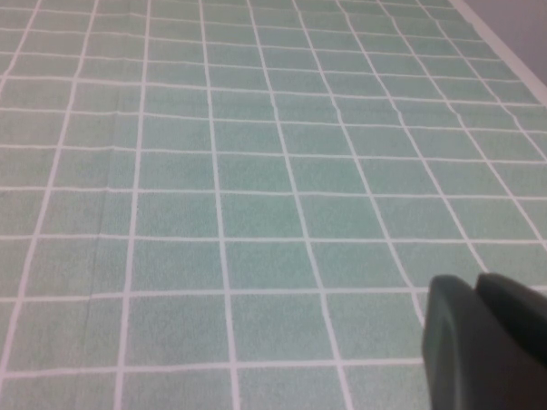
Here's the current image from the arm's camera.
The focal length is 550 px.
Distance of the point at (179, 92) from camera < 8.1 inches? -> No
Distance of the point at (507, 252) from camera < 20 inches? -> Yes
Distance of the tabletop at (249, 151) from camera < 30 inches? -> Yes
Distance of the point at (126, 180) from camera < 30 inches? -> Yes
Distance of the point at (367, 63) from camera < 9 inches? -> No
